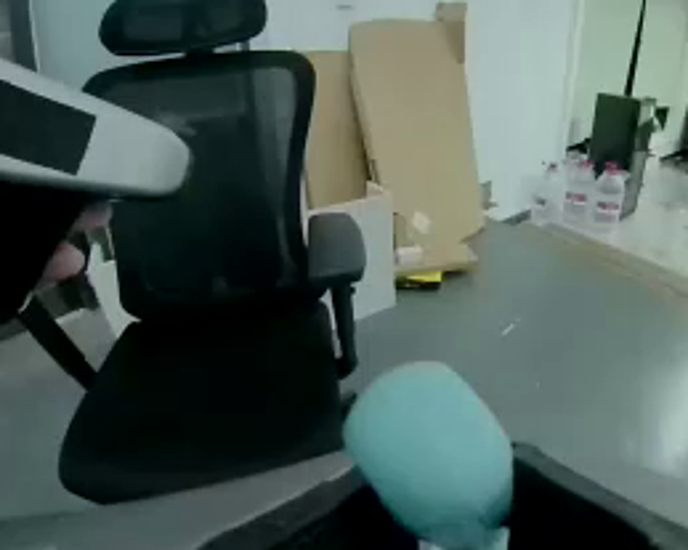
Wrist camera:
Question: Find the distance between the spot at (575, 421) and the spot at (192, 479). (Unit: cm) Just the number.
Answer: 108.9

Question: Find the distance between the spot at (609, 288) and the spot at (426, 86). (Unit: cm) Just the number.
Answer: 138.5

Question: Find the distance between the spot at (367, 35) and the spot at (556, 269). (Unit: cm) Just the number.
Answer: 150.6

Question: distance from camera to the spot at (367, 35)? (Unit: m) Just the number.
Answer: 1.567

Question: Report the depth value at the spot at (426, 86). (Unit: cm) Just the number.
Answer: 173.0

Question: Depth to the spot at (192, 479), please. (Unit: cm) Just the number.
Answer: 60.6

